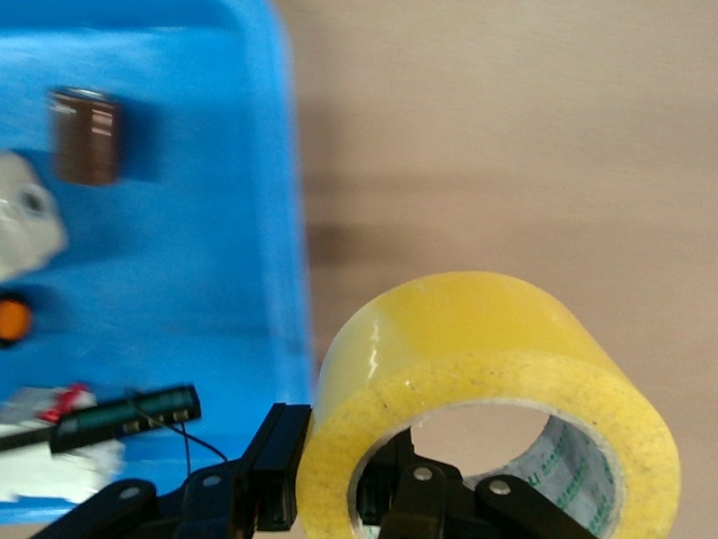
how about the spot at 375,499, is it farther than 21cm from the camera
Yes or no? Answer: No.
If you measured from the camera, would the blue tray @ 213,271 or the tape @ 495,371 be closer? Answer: The tape is closer.
